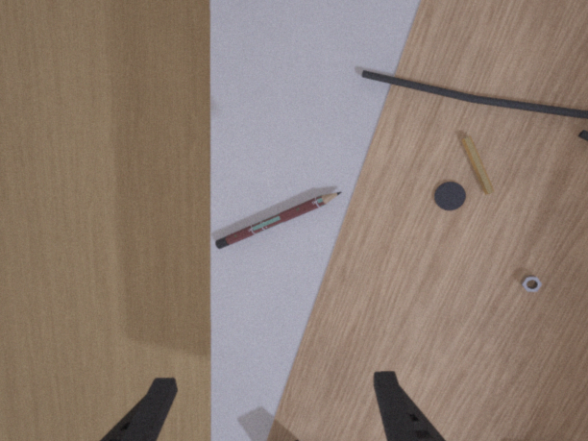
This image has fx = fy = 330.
Depth aside, aligning with the coin needs a move of 109 mm right and 35 mm up.
Of the two candidates, the driver bit and the pencil, the one nearest the TCP is the pencil.
In the gripper's forward direction, the gap from the tips to the coin measures 120 mm.
Measured from the fingertips, the nut is 187 mm away.
Relative to the gripper, pixel 319,422 is on the right.
